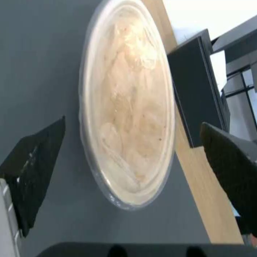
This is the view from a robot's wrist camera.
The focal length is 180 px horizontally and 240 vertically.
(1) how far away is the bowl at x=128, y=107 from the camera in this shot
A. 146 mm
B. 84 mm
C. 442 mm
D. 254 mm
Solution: D. 254 mm
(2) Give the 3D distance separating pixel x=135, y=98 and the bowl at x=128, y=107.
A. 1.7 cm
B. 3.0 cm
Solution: A. 1.7 cm
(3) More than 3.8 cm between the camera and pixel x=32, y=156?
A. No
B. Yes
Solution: B. Yes
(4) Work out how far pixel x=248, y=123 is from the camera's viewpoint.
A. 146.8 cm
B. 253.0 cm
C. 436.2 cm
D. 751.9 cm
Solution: B. 253.0 cm
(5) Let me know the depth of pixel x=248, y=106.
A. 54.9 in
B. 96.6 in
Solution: B. 96.6 in
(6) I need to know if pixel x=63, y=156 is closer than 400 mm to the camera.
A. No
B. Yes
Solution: B. Yes
